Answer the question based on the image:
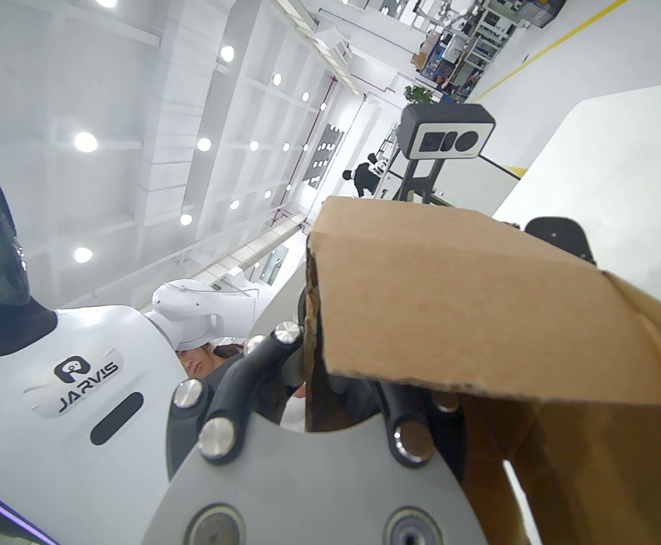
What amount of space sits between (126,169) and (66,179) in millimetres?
854

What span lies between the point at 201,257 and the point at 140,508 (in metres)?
5.592

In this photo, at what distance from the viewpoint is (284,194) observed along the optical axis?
260.59 inches

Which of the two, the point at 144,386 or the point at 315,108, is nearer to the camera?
the point at 144,386

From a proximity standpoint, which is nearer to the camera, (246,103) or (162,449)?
(162,449)

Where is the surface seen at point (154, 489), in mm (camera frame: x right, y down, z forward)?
(-215, 266, 305)

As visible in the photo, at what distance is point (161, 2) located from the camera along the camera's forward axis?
2.649m

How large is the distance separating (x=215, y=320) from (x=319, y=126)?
664.8cm

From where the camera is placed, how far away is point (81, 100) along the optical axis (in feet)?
8.356

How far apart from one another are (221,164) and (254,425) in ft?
17.640

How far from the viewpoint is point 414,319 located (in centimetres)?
5.8

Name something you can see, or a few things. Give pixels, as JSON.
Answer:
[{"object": "carton", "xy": [448, 289]}]

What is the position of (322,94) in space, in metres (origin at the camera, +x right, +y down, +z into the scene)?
(-0.204, -4.286, 5.825)

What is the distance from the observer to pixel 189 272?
5103 mm

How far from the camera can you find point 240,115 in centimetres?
442.7

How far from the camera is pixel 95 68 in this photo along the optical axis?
248.3 centimetres

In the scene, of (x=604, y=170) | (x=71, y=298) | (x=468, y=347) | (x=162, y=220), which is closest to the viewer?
(x=468, y=347)

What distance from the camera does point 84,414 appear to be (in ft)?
0.892
